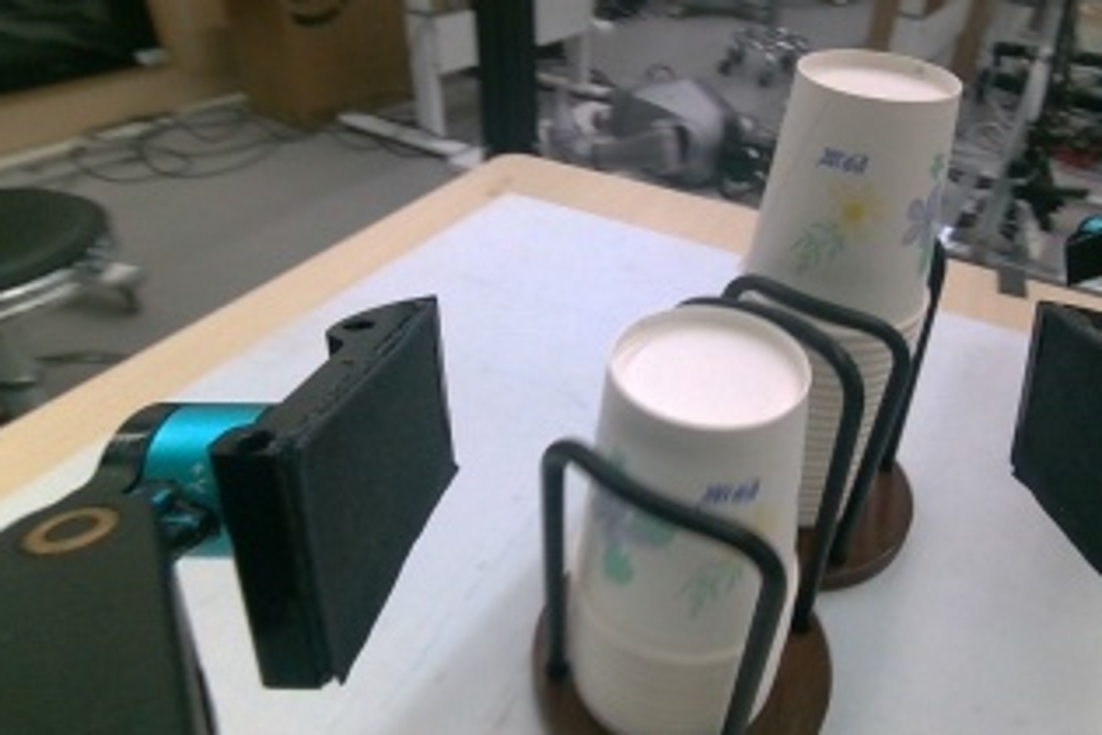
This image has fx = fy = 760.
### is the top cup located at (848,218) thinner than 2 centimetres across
No

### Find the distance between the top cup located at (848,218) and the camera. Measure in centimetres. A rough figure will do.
24

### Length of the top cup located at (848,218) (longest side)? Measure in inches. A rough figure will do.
3

